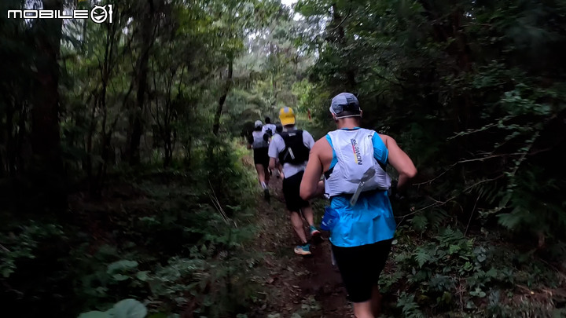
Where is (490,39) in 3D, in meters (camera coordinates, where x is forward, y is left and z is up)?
(4.30, -2.31, 1.33)

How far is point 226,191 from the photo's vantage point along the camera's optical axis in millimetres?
8258

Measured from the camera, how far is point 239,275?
4.38 m

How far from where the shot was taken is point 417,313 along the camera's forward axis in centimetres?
371

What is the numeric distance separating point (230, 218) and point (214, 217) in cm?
68

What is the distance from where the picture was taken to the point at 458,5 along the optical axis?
14.1ft

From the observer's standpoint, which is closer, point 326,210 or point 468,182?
point 326,210

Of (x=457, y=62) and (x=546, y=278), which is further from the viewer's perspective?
(x=457, y=62)

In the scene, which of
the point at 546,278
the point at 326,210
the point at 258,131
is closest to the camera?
the point at 326,210

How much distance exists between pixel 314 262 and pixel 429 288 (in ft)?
6.08

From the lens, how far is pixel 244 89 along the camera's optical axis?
16031 millimetres

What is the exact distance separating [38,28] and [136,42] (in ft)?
12.6

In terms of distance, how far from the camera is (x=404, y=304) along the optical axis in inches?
152

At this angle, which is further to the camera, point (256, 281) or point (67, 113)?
point (67, 113)

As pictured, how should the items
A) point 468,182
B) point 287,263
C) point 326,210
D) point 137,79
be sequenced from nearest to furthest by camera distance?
1. point 326,210
2. point 468,182
3. point 287,263
4. point 137,79

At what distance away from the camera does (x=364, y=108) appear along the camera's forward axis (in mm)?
7289

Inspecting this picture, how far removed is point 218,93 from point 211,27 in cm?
247

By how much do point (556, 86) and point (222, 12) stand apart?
9144 millimetres

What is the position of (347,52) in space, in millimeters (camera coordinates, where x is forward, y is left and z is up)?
(7355, -1233, 2033)

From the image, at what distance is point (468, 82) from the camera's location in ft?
14.3

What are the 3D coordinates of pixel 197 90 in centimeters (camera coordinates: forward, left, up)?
(1035, 228, 183)

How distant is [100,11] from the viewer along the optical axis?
6.49 meters

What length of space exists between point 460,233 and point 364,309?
2.03 meters
